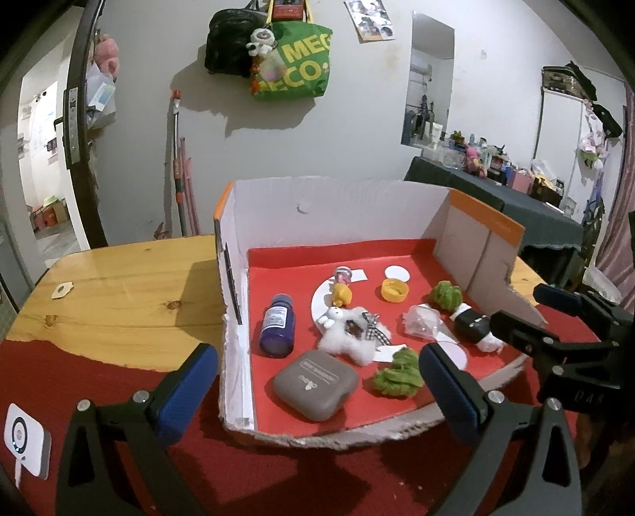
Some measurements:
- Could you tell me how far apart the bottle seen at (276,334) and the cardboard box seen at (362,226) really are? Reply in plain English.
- They're about 174 mm apart.
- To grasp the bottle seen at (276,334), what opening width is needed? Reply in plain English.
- 24 mm
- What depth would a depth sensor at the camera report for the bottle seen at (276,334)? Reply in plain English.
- It's 174 mm away.
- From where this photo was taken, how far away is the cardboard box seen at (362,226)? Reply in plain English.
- About 287 mm from the camera.
